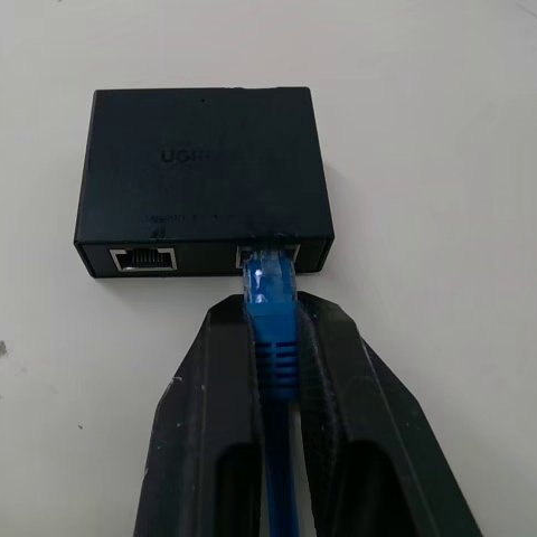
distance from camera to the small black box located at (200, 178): 9.5 cm
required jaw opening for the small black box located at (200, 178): 5.4 cm
